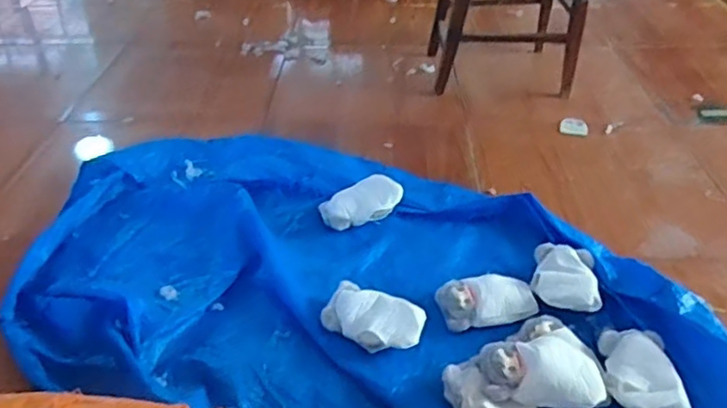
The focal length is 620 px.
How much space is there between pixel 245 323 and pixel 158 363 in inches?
6.69

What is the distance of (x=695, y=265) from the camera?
1310mm

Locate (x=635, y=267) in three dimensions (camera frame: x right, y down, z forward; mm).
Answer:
(530, 124, 1217)

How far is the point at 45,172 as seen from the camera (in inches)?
68.46

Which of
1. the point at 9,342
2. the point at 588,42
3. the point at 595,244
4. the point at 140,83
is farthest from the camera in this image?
the point at 588,42

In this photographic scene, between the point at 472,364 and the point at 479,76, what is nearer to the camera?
the point at 472,364

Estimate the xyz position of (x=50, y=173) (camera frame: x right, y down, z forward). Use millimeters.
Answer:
(-885, -86, 1764)

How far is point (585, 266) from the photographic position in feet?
4.00

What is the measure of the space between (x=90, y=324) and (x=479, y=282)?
2.398 ft

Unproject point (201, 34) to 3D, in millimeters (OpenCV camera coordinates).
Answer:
(-588, -616, 2271)

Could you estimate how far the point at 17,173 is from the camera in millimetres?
1639

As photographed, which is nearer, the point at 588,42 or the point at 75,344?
the point at 75,344

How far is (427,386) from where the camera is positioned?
1.05m

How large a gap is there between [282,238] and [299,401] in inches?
15.92

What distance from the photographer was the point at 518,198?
1401mm

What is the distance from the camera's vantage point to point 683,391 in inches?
38.65

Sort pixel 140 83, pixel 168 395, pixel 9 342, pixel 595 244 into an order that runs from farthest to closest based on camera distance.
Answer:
pixel 140 83 > pixel 595 244 > pixel 9 342 > pixel 168 395

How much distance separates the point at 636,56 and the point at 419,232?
3.652 ft

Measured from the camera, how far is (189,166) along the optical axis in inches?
60.78

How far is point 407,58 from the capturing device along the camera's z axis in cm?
208.0

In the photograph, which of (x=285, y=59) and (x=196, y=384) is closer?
(x=196, y=384)

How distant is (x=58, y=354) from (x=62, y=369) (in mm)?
43

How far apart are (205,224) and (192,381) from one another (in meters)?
0.43
